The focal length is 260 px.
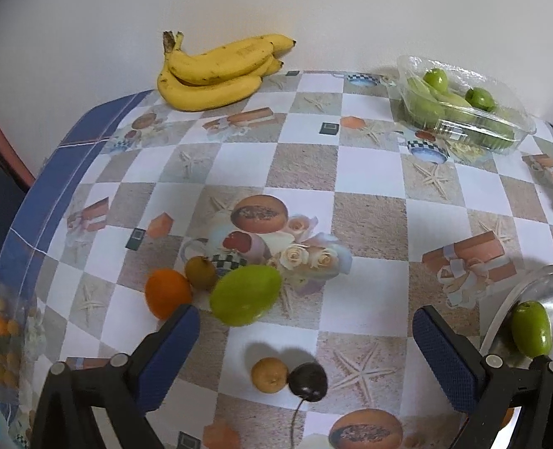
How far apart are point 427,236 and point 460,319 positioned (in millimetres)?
77

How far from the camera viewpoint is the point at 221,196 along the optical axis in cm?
25.0

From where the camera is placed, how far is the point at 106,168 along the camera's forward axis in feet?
1.051

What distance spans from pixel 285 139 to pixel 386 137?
0.377ft

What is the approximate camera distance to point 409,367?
0.145 metres

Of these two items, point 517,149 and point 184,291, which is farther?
point 517,149

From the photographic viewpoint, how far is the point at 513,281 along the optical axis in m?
0.154

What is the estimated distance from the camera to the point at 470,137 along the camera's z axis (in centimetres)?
23.6

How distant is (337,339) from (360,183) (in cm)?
14.2

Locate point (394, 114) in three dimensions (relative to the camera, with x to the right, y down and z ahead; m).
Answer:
(0.148, -0.145, 0.284)

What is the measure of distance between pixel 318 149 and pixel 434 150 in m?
0.134

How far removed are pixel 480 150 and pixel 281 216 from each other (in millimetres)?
260

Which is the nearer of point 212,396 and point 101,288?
point 212,396

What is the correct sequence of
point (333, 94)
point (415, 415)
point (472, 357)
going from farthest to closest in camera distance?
point (333, 94) → point (415, 415) → point (472, 357)

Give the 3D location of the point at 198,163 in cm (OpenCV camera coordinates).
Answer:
(-9.1, -7.0, 28.1)

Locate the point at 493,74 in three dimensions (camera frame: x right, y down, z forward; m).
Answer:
(0.353, -0.260, 0.257)

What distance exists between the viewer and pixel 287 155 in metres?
0.263

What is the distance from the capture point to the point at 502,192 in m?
0.201

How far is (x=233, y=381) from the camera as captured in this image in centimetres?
16.2

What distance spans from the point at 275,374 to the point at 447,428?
139 mm

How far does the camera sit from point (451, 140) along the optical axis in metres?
0.248

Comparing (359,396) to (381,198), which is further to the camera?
(381,198)

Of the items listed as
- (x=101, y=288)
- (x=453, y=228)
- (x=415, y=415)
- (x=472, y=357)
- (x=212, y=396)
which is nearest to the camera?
(x=472, y=357)
